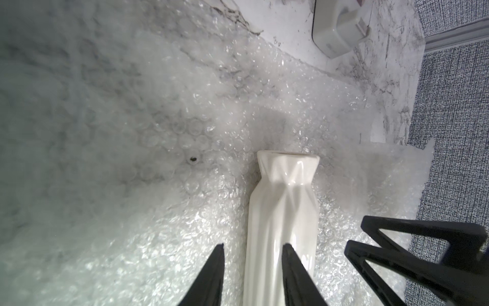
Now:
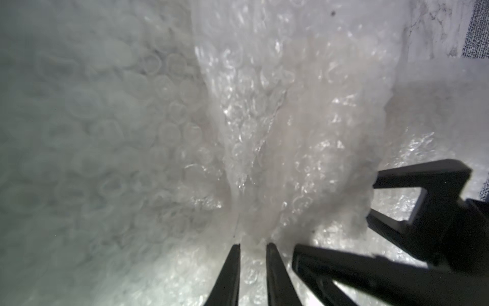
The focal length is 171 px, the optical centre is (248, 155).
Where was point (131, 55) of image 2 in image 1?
[173, 165]
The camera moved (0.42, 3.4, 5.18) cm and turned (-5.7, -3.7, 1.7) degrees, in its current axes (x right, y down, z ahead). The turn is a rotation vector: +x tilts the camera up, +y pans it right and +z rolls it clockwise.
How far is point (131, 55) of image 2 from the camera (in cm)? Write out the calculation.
In image 1: (173, 165)
Lens distortion: small, but non-square pixels can throw off triangulation
Depth ≈ 7.0 cm
